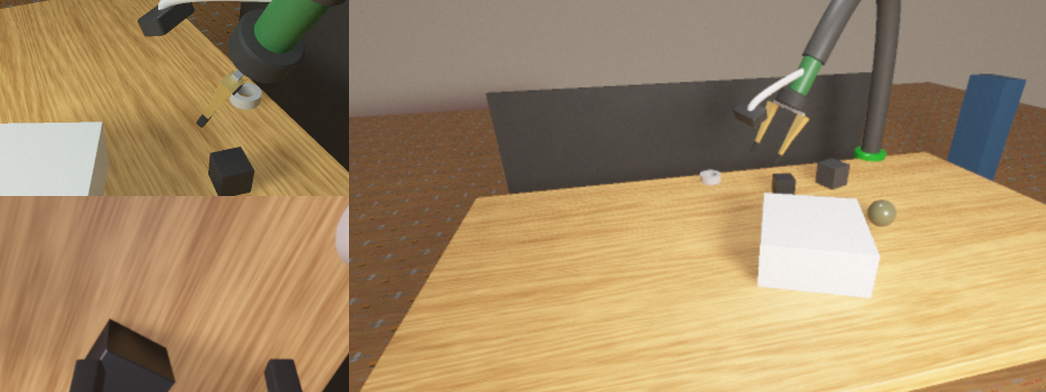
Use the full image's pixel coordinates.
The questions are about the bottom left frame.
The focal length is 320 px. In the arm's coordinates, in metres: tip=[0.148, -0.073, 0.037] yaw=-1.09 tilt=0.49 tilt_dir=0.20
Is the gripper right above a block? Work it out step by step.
Block: at (131, 376)
Spot straight below the gripper: (159, 292)
Offset right in the picture ≈ -0.023 m
Offset up in the picture ≈ -0.035 m
Picture right, in the arm's axes = (cos(yaw), sin(yaw)) = (cos(-1.09), sin(-1.09)) = (0.462, -0.887)
Picture up, in the arm's axes = (-sin(yaw), cos(yaw)) = (0.887, 0.462)
Move = offset right * picture right + offset up * picture up = -0.023 * (0.462, -0.887) + (-0.035) * (0.887, 0.462) = (-0.042, 0.004) m
Target = tip + move = (0.148, -0.073) + (-0.042, 0.004) = (0.106, -0.069) m
Distance to move = sqrt((-0.042)^2 + 0.004^2) = 0.042 m
Lined up (within 0.02 m)? 0.042 >= 0.02, so no
